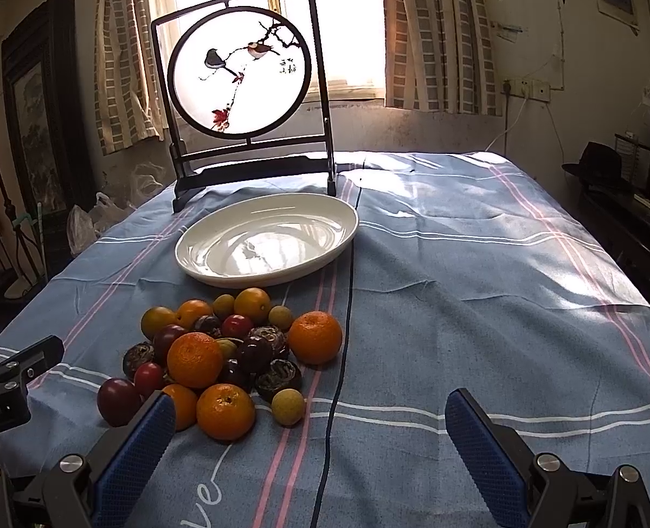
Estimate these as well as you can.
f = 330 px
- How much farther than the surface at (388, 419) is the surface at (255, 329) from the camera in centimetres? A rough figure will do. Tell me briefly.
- The surface at (255, 329) is farther by 7 cm.
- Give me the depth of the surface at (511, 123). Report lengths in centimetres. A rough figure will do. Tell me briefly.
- 113 cm, roughly.
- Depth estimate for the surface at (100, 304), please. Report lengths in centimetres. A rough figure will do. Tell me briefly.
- Estimated at 39 cm.
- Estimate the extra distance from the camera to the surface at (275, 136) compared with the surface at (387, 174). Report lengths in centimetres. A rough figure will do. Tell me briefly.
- 63 cm farther.
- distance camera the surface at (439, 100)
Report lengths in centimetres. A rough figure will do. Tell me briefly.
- 103 cm, roughly.
